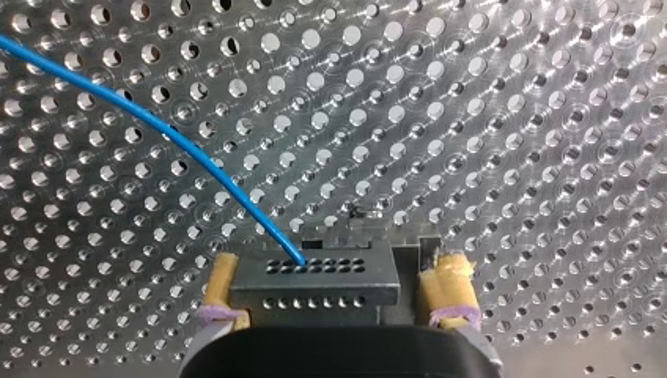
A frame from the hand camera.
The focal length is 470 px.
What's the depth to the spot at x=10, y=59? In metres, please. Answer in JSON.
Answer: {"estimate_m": 0.273}
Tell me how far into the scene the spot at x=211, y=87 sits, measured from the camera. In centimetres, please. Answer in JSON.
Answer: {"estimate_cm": 28.0}
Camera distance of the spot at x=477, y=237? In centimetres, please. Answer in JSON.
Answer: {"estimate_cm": 31.3}
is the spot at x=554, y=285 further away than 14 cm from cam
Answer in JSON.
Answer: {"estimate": true}
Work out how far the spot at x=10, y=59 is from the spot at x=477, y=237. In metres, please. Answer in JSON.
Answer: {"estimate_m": 0.303}
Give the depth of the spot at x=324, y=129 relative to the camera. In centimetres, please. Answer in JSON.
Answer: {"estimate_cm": 28.7}
